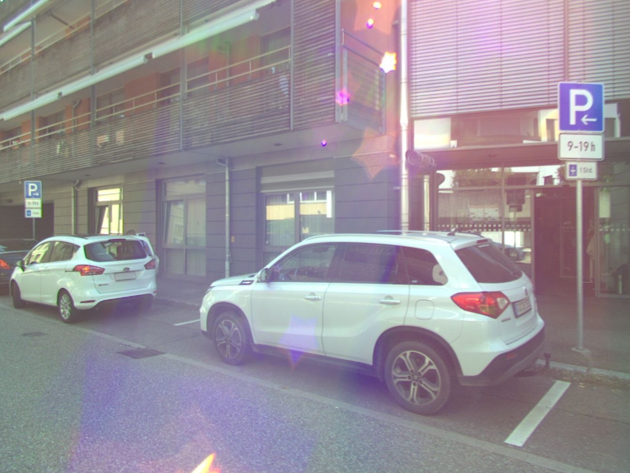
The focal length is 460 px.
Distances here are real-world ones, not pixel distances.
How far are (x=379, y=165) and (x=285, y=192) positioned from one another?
261cm

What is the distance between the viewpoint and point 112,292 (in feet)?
27.0

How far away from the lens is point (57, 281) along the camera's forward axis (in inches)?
327

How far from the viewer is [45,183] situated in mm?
16138

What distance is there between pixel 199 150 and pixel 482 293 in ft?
25.8

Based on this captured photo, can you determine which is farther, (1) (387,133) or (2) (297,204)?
(2) (297,204)

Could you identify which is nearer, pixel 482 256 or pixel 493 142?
pixel 482 256

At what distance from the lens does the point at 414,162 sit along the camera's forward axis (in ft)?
29.7

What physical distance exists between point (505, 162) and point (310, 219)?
4525 millimetres

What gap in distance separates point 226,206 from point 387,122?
4.68 metres

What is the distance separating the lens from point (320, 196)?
10.9 meters

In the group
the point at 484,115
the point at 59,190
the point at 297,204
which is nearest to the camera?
the point at 484,115

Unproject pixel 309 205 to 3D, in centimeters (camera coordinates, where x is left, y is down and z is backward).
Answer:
(13, -73, -1105)

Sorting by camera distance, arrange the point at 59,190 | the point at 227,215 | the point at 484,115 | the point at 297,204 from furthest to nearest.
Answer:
the point at 59,190
the point at 227,215
the point at 297,204
the point at 484,115

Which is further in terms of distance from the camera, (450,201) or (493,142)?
(450,201)

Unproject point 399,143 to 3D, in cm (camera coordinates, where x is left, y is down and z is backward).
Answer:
(-172, -185, -956)

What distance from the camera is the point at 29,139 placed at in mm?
19406

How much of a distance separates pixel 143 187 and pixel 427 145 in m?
8.99

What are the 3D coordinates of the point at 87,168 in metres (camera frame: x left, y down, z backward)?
(6.67, -1.93, -13.18)

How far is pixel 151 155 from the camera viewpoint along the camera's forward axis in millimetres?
11366

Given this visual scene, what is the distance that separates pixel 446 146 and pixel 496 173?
11.2 ft

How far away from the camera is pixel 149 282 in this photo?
8.79 metres

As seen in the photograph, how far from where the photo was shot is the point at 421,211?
1016 centimetres
